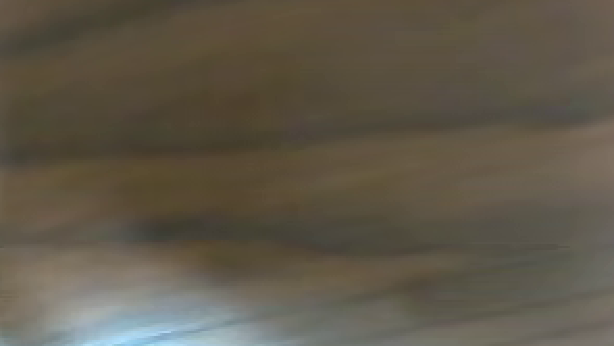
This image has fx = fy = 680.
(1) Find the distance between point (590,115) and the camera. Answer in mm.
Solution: 122
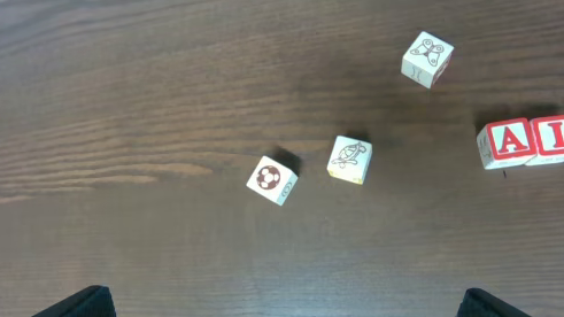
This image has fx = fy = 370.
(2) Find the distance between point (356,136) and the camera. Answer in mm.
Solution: 339
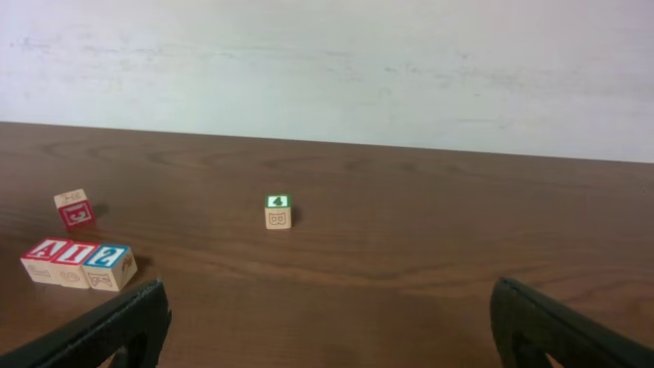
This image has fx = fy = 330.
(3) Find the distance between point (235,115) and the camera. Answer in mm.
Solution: 638
